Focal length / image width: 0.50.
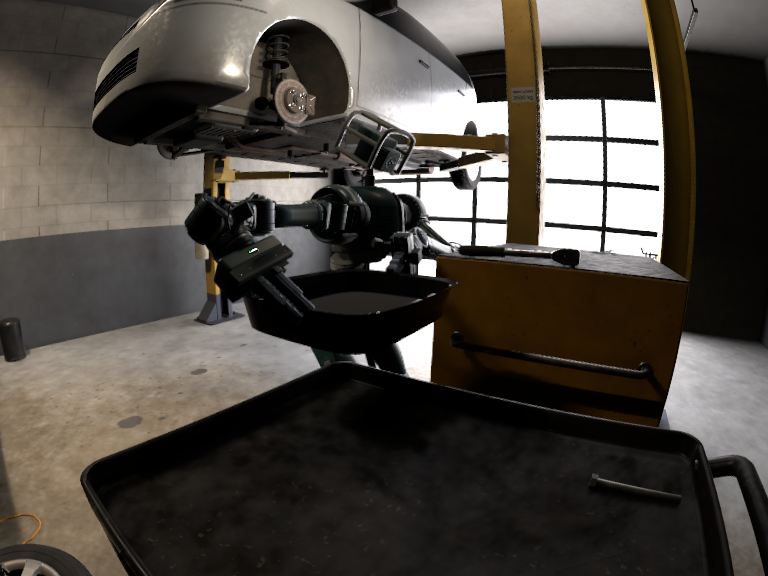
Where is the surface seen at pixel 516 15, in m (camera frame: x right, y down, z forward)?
(0.845, -1.739, 1.906)

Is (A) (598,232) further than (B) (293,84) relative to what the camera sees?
Yes

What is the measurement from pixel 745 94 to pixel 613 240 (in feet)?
9.241

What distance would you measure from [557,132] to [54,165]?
586.6 cm

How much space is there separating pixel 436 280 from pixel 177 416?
1.968 m

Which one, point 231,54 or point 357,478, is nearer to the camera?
point 357,478

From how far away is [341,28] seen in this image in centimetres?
180.7

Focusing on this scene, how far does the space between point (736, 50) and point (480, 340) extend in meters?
5.300

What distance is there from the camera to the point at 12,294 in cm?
244.2

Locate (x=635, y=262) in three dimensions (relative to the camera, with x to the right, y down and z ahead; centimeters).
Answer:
(74.6, -7.6, 96.3)

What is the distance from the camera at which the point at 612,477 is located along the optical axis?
43.1 cm

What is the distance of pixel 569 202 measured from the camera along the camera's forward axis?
4.464m

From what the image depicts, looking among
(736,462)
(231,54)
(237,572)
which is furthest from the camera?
(231,54)

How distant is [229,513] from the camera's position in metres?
0.377

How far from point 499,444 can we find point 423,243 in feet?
1.991

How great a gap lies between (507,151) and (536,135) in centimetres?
21.0

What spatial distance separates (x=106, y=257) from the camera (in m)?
3.332

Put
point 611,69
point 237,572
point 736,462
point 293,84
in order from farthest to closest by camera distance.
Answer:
point 611,69 → point 293,84 → point 736,462 → point 237,572

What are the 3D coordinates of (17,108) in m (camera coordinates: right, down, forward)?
(-3.516, -1.722, 2.157)

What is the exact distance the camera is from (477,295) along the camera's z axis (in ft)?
2.910

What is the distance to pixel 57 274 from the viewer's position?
2.862 m

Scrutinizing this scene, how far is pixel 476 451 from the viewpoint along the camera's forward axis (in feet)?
1.745

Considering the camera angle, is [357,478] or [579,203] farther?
[579,203]
